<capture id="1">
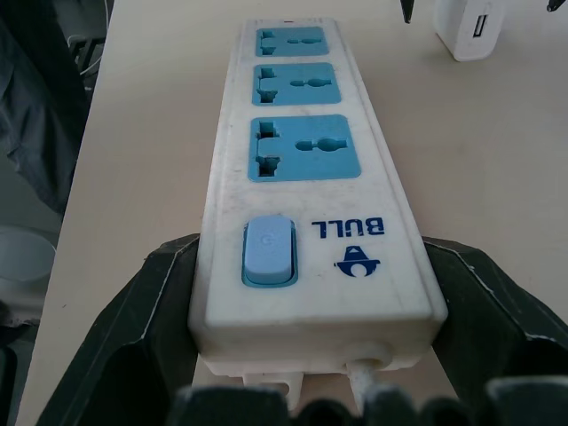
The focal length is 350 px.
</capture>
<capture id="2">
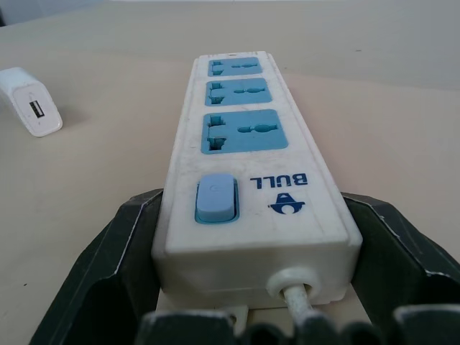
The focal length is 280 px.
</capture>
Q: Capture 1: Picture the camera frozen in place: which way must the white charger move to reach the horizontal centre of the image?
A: left
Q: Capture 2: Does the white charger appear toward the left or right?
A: left
